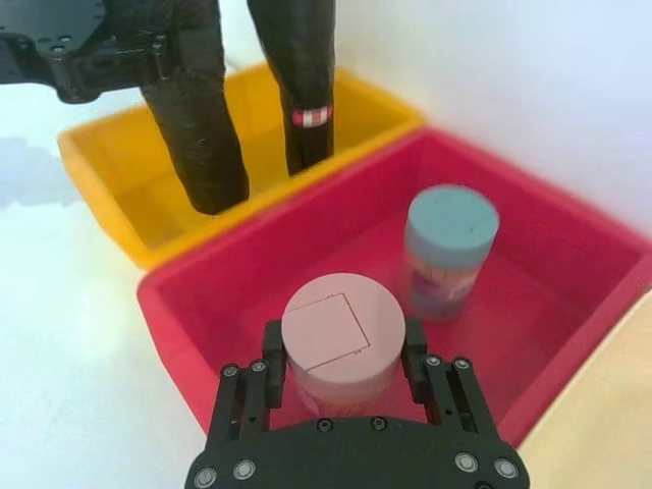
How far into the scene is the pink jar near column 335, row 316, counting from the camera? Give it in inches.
6.1 in from the camera.

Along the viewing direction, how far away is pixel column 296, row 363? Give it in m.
Estimated at 0.146 m.

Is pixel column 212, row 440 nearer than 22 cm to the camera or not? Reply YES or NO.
YES

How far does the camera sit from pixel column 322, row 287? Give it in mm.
Estimated at 161 mm.

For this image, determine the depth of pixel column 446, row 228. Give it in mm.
213 mm, roughly.

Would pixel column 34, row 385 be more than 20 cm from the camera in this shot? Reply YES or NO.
YES

